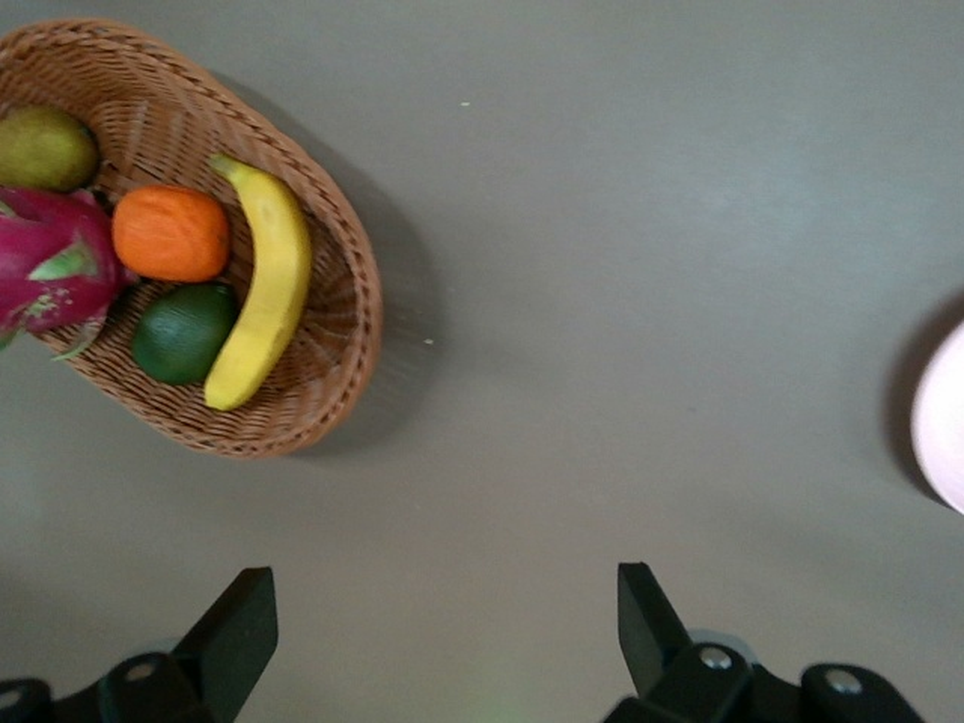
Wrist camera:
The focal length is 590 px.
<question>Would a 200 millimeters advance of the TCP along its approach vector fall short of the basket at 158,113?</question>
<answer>yes</answer>
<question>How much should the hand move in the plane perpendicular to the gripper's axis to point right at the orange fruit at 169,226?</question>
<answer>left by 202 millimeters, then up by 126 millimeters</answer>
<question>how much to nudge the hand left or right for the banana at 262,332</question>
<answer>left by 150 millimeters</answer>
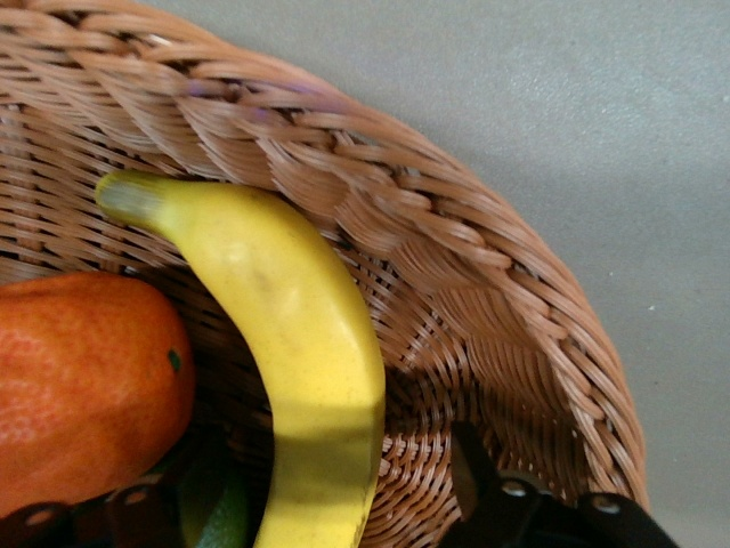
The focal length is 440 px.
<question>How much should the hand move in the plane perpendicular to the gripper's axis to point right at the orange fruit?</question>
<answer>left by 61 millimeters, then up by 39 millimeters</answer>
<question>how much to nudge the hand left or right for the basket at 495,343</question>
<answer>right by 51 millimeters</answer>
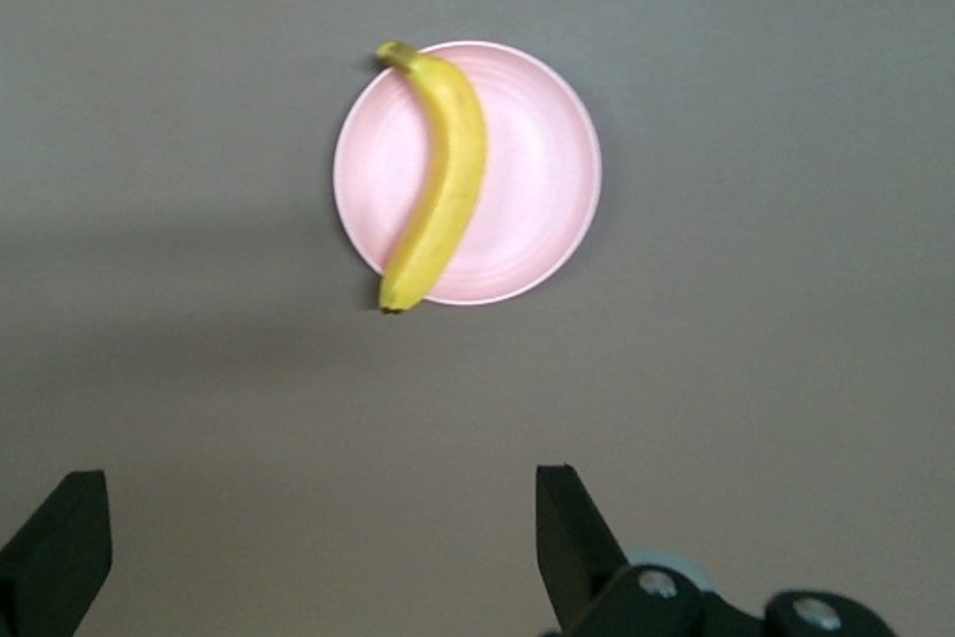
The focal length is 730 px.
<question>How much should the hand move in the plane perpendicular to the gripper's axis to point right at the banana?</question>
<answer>right by 62 millimeters, then up by 15 millimeters</answer>
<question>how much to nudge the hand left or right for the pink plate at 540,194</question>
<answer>right by 145 millimeters</answer>
